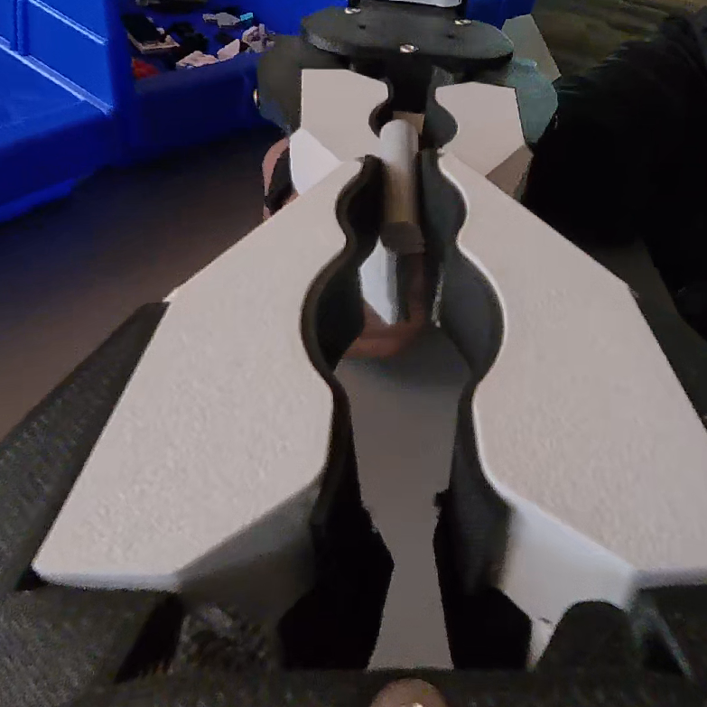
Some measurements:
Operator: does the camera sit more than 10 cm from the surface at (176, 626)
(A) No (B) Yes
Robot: (A) No
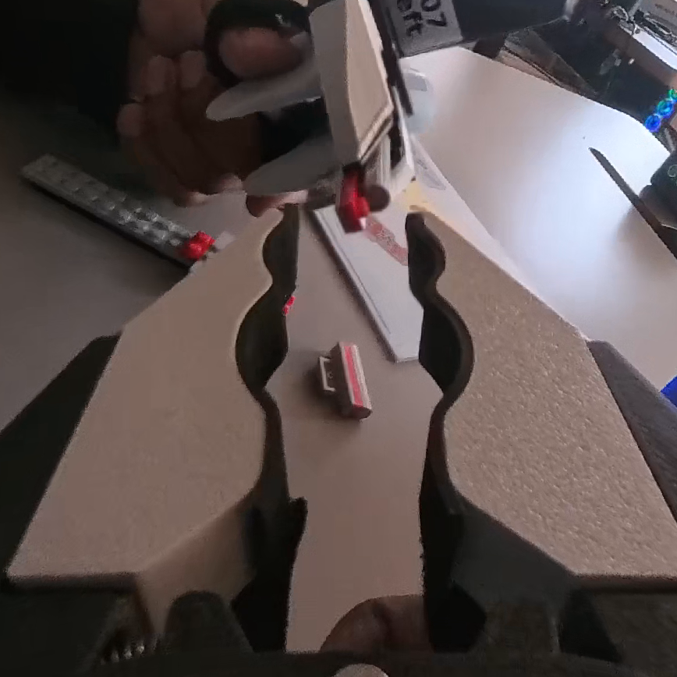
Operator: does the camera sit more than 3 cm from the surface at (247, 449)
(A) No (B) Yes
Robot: (B) Yes
